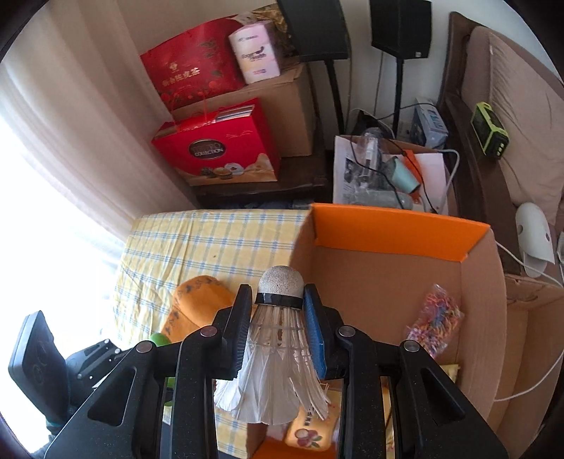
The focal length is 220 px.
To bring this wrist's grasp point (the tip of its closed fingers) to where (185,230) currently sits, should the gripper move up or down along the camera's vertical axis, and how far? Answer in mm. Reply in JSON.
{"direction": "up", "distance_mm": 45}

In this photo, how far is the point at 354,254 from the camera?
290mm

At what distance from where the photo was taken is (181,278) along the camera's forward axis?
0.35 m

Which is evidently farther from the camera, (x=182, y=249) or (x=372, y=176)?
(x=372, y=176)

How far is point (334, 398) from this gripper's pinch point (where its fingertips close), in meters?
0.14

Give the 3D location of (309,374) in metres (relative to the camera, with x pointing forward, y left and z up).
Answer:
(0.089, -0.016, -0.068)

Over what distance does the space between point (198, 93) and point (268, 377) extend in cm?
60.3

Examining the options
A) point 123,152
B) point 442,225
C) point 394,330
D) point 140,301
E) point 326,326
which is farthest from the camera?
point 123,152

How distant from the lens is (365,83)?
626mm

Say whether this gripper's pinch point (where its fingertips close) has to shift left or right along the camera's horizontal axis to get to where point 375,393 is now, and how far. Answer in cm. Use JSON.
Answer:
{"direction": "right", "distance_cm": 2.7}

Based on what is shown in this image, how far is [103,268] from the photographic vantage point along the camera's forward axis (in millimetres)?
481

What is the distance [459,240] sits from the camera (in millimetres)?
204

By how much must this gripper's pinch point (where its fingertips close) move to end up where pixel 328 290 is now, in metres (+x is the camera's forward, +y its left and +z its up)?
(0.148, -0.067, -0.038)

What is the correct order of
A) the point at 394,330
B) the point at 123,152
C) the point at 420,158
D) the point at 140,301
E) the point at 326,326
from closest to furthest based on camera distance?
the point at 326,326, the point at 394,330, the point at 140,301, the point at 123,152, the point at 420,158

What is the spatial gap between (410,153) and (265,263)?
508mm

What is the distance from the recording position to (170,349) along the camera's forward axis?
0.07 m

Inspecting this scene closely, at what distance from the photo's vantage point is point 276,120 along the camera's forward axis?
0.53 meters

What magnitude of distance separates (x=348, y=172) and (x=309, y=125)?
0.20 m

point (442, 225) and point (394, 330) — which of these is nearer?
point (442, 225)

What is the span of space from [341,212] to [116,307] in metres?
0.47

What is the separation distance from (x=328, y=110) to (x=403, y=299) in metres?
0.76

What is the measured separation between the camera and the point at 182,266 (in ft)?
1.17

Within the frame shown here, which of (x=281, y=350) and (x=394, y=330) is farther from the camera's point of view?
(x=394, y=330)

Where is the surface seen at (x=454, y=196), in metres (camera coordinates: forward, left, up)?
(0.445, -0.491, 0.104)

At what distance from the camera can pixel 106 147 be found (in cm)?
35.9

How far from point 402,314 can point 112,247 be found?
2.077ft

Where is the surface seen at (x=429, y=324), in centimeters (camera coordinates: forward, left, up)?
(19.8, -18.5, -10.8)
